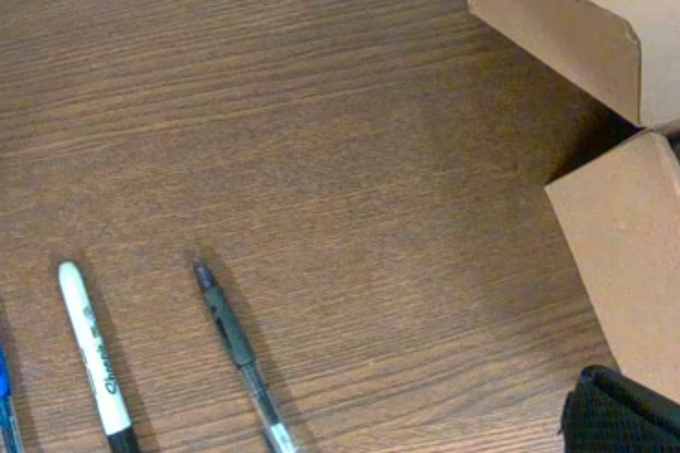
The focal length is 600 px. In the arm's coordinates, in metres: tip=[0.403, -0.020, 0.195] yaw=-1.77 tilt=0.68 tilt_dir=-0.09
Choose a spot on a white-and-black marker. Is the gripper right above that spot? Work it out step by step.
White-and-black marker: pixel (94, 372)
Where the gripper would land: (319, 346)
Offset right in the picture ≈ -0.107 m
Offset up in the picture ≈ -0.014 m
Picture right, in the arm's axes = (cos(yaw), sin(yaw)) = (cos(-1.77), sin(-1.77)) = (-0.198, -0.980)
Picture up, in the arm's axes = (-sin(yaw), cos(yaw)) = (0.980, -0.198)
Move = offset right × picture right + offset up × picture up = -0.107 × (-0.198, -0.980) + (-0.014) × (0.980, -0.198) = (0.007, 0.108) m
New position = tip + move = (0.403, -0.020) + (0.007, 0.108) = (0.410, 0.088) m
Distance to move = √(0.007² + 0.108²) = 0.108 m
Lined up (within 0.02 m)? 0.108 ≥ 0.02, so no
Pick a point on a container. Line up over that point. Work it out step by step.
Container: pixel (653, 280)
Where the gripper would land: (319, 346)
Offset right in the picture ≈ 0.130 m
Offset up in the picture ≈ 0.027 m
Picture right, in the arm's axes = (cos(yaw), sin(yaw)) = (cos(-1.77), sin(-1.77)) = (-0.198, -0.980)
Picture up, in the arm's axes = (-sin(yaw), cos(yaw)) = (0.980, -0.198)
Move = offset right × picture right + offset up × picture up = 0.130 × (-0.198, -0.980) + 0.027 × (0.980, -0.198) = (0.001, -0.133) m
New position = tip + move = (0.403, -0.020) + (0.001, -0.133) = (0.404, -0.153) m
Distance to move = √(0.001² + (-0.133)²) = 0.133 m
Already lined up (within 0.02 m)? 0.133 ≥ 0.02, so no
